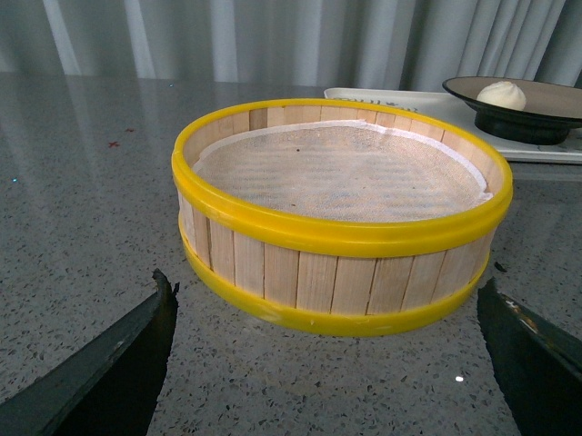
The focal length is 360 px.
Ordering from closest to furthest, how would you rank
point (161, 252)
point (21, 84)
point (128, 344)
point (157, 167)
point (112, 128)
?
point (128, 344) → point (161, 252) → point (157, 167) → point (112, 128) → point (21, 84)

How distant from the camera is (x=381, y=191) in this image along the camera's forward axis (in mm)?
277

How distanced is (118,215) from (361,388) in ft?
0.717

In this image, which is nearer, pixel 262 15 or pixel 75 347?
pixel 75 347

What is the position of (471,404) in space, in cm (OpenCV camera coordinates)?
(8.2, 8.2, 16.2)

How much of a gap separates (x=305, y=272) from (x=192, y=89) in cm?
58.1

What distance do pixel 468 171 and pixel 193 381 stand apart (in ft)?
0.776

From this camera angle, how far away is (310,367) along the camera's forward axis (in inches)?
6.92

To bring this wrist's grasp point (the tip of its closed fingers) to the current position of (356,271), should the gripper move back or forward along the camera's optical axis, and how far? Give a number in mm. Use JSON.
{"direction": "forward", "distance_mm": 67}

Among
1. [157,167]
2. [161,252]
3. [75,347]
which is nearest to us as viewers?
[75,347]

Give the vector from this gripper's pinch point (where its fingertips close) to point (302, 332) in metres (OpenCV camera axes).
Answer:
(-0.003, 0.037, 0.091)

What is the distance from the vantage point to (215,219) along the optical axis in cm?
18.1

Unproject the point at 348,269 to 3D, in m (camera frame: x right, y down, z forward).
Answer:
(0.027, 0.021, 0.168)

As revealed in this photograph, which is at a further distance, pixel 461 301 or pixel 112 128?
pixel 112 128

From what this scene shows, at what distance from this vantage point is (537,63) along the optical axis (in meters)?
0.676

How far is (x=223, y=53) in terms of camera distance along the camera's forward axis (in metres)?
0.680

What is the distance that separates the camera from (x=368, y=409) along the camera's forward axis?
159mm

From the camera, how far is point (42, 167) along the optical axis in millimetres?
349

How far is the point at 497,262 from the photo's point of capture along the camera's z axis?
0.838ft

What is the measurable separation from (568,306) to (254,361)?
0.641 feet

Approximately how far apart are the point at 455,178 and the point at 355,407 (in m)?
0.195

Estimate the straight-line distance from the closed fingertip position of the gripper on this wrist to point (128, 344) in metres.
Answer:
0.051

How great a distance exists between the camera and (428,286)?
183mm

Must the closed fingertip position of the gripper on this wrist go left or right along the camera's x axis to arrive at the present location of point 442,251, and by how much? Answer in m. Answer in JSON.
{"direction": "right", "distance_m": 0.063}

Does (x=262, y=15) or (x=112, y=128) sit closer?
(x=112, y=128)

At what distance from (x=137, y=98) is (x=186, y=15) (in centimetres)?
21.5

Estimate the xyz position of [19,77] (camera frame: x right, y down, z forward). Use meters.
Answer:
(-0.504, -0.271, 0.668)
